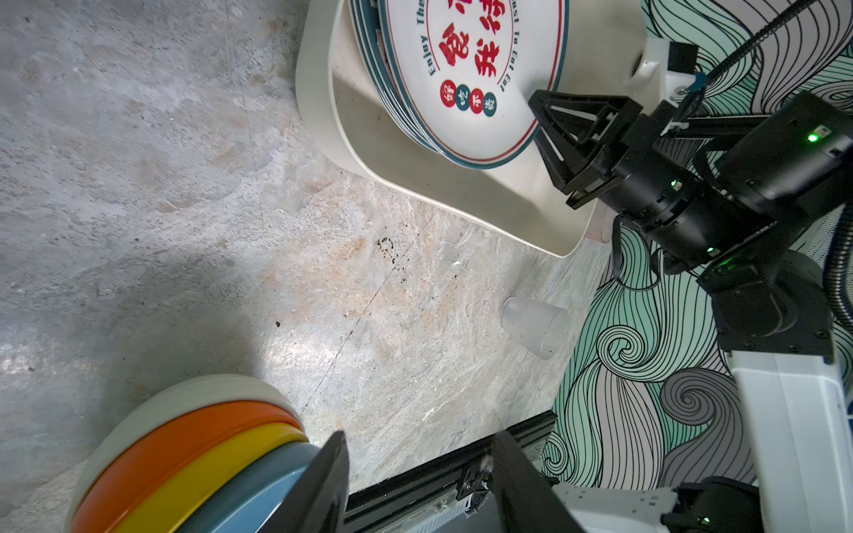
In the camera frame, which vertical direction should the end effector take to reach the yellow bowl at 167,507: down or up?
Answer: down
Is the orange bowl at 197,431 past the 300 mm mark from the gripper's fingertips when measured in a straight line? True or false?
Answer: false
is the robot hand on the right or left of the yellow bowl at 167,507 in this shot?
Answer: right
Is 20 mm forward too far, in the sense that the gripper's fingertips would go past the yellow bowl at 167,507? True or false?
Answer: true
